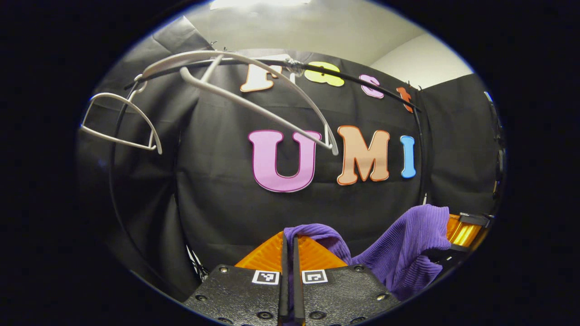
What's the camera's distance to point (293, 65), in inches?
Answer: 8.3 in
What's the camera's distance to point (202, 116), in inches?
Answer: 21.5 in
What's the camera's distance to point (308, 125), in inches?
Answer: 23.6 in
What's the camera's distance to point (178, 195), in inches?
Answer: 18.8 in
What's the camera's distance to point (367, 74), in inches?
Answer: 26.9 in
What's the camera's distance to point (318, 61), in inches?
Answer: 25.6 in
